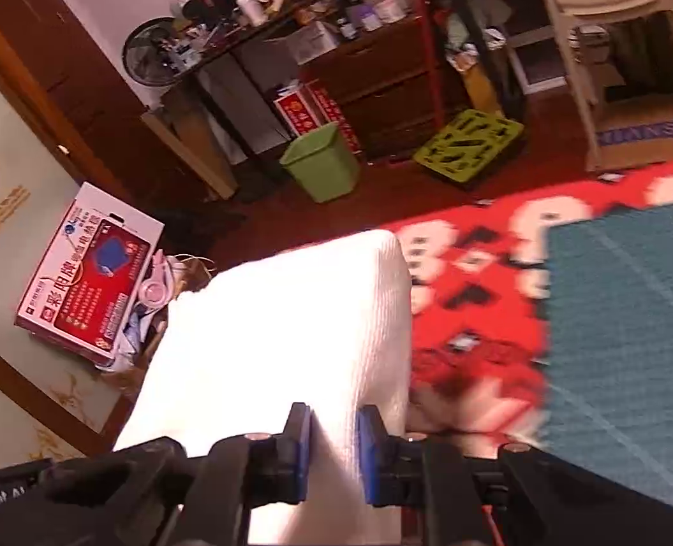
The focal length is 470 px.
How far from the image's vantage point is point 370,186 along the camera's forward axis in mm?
1779

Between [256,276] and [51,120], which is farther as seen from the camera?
[51,120]

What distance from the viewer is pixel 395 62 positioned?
1.570m

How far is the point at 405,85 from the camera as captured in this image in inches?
64.04

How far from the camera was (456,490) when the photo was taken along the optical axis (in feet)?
0.232

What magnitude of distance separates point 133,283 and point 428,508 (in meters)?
1.512

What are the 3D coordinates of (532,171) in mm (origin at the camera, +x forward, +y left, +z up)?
(1304, -582, 309)

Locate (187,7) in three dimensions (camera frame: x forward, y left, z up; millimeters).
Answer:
(1797, 655, 1193)

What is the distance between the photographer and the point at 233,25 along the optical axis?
1731 millimetres

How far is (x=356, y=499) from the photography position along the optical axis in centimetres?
13.5

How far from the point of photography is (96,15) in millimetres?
2112

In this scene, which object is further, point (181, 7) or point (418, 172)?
point (181, 7)

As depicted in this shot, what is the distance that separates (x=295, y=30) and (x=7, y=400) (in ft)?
5.292

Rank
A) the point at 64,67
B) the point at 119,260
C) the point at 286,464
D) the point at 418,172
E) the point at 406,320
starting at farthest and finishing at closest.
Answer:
the point at 64,67 > the point at 418,172 > the point at 119,260 > the point at 406,320 > the point at 286,464

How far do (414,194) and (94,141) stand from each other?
1656 mm

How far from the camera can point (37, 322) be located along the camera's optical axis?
1168mm

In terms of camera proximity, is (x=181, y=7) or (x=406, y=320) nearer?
(x=406, y=320)

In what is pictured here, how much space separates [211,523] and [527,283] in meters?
0.334

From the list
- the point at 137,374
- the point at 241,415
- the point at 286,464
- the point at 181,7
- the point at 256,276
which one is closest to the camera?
the point at 286,464

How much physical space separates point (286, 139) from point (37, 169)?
4.485ft

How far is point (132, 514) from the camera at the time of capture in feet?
0.200

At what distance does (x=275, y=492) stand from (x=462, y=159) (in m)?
1.463

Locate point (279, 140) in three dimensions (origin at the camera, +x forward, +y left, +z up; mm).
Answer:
(2464, 302, 713)
